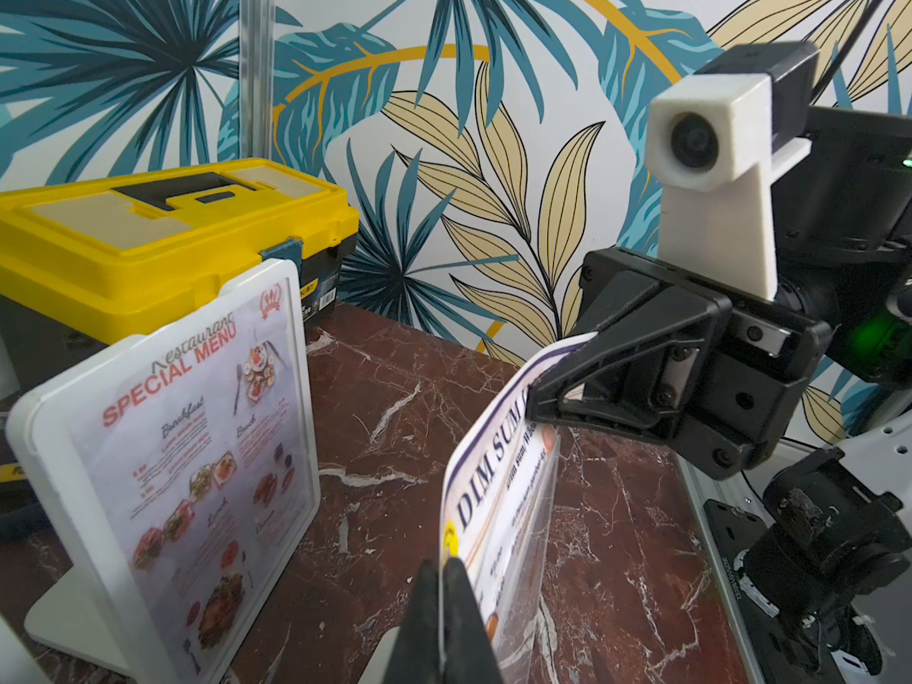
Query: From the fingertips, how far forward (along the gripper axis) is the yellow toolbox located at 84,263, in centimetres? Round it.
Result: Approx. 22 cm.
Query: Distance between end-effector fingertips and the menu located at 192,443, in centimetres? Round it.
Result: Approx. 18 cm.
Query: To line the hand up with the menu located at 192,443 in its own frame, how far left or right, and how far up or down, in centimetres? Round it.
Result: 13 cm to the left, 6 cm down.
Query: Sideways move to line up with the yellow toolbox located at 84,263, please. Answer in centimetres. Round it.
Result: 24 cm to the left.
